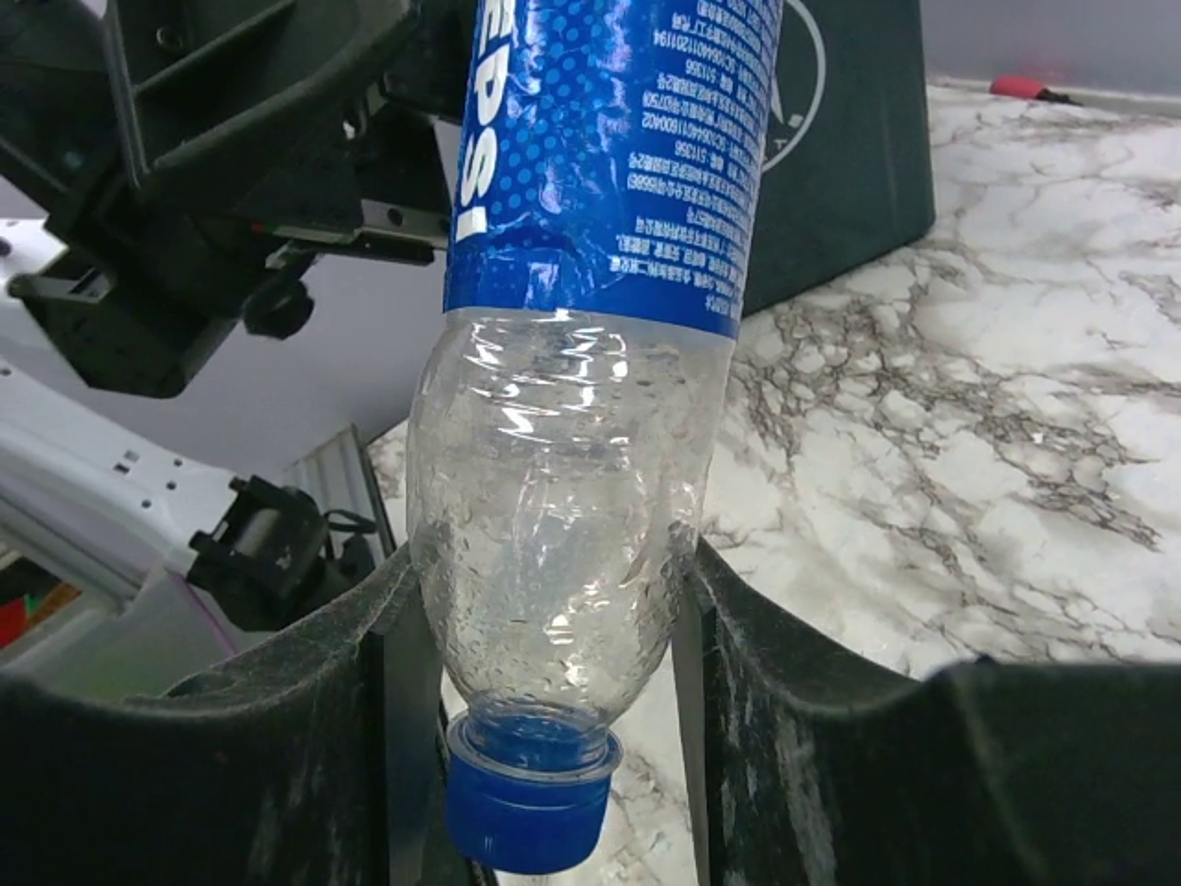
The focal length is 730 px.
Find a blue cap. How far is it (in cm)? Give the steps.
Pixel: (519, 820)
Endpoints: (447, 789), (604, 808)
Span in pixels = sqrt((604 - 447)**2 + (808 - 789)**2) = 158 px
Actual span ~ 2.6 cm
Depth = focal length * actual span / span in pixels = 730 * 2.6 / 158 = 12.0 cm
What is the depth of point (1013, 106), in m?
0.662
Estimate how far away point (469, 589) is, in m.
0.108
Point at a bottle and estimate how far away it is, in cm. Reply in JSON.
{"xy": [567, 405], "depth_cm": 10.4}
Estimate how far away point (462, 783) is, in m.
0.114
